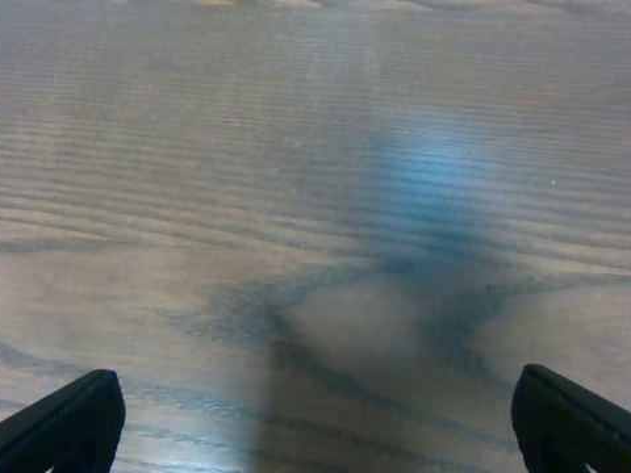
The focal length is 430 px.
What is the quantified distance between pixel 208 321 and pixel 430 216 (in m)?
0.12

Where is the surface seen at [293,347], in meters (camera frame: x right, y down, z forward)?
(-0.010, 0.051, 0.195)

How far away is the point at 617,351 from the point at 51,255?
27.6 centimetres

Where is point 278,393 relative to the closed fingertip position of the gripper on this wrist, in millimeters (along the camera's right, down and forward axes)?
(-14, 35, 92)

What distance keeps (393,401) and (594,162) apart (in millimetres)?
167

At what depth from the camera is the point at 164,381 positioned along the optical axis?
19.1 cm

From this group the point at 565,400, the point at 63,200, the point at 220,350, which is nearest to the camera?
the point at 565,400

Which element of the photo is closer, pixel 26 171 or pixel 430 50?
pixel 26 171

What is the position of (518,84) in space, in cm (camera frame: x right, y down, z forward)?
(12.0, -9.0, 25.3)

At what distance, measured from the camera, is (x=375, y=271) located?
0.685 feet

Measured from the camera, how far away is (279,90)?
0.844 ft

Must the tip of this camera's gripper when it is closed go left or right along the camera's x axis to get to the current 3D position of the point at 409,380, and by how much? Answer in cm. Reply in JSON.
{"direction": "right", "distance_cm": 4.4}

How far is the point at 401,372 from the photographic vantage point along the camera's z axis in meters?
0.19

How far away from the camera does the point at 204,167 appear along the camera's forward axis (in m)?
0.24

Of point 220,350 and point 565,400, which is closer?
point 565,400

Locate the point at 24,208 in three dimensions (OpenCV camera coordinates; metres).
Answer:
(-0.160, -0.016, 0.230)

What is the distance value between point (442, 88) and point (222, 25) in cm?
14.9

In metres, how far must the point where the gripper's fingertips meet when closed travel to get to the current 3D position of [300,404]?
0.10

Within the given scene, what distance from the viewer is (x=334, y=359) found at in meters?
0.19

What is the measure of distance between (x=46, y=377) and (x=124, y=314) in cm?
4.3

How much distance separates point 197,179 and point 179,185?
11 mm

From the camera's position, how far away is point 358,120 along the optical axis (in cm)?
24.6

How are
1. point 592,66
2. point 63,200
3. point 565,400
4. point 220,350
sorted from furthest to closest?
point 592,66 > point 63,200 > point 220,350 > point 565,400

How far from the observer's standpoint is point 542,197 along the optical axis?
222 mm

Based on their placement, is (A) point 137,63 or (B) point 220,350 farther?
(A) point 137,63

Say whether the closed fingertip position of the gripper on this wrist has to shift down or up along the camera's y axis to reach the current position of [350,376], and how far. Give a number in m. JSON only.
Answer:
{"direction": "down", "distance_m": 0.028}

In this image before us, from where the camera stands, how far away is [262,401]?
186 millimetres
